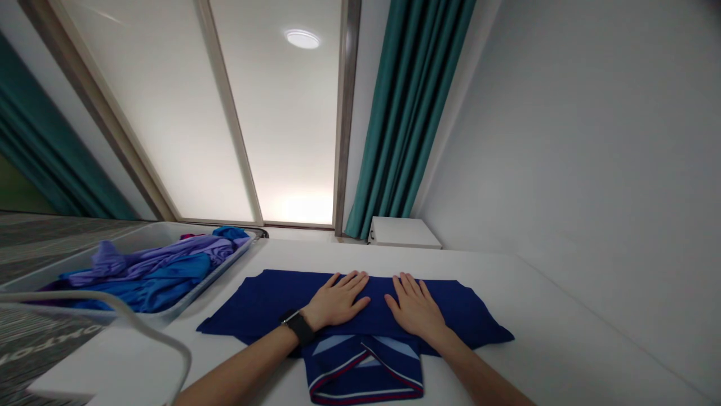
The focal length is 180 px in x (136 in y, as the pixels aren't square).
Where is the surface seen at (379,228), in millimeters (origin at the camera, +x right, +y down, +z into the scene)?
(140, 220, 1298)

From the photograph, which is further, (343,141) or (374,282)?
(343,141)

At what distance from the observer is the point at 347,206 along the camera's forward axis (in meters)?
1.558

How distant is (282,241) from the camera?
1057 mm

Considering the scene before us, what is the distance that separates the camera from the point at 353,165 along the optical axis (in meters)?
1.328

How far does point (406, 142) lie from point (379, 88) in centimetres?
40.5

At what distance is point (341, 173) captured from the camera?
1.428m

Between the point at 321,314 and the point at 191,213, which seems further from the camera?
the point at 191,213

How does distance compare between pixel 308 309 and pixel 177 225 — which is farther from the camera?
pixel 177 225

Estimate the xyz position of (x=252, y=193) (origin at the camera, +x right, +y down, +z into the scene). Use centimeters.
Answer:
(-108.0, -16.8, 177.3)

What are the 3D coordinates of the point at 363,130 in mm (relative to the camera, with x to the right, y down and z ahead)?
(23, -659, 1165)

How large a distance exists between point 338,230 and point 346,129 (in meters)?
1.188

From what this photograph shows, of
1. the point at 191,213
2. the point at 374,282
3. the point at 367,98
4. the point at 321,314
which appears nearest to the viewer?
the point at 321,314

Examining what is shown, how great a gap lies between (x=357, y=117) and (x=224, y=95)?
3.030ft

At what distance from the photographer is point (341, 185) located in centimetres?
149.0

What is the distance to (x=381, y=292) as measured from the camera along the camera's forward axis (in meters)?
0.421

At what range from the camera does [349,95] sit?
1.106 meters

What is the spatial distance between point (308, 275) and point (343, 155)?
1163mm

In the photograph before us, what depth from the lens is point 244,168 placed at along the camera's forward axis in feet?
5.234

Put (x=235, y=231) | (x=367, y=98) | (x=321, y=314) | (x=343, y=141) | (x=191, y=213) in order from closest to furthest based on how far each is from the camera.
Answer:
(x=321, y=314) < (x=235, y=231) < (x=367, y=98) < (x=343, y=141) < (x=191, y=213)

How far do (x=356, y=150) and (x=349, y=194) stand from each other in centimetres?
46.5

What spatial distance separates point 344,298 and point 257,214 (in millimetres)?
1926

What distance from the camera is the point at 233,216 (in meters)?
2.011
